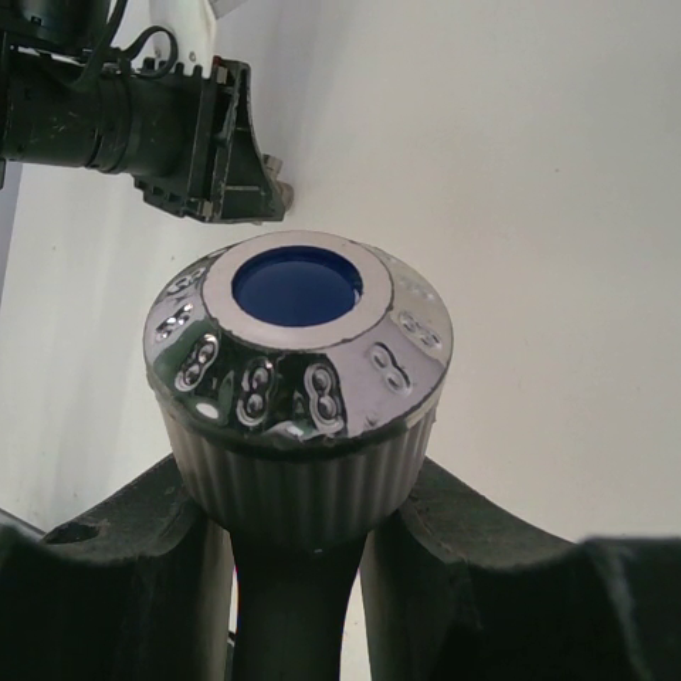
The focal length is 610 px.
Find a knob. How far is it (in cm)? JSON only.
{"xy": [298, 334], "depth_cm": 7.1}
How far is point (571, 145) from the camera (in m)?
0.34
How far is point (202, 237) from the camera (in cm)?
53.6
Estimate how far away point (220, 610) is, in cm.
9.0
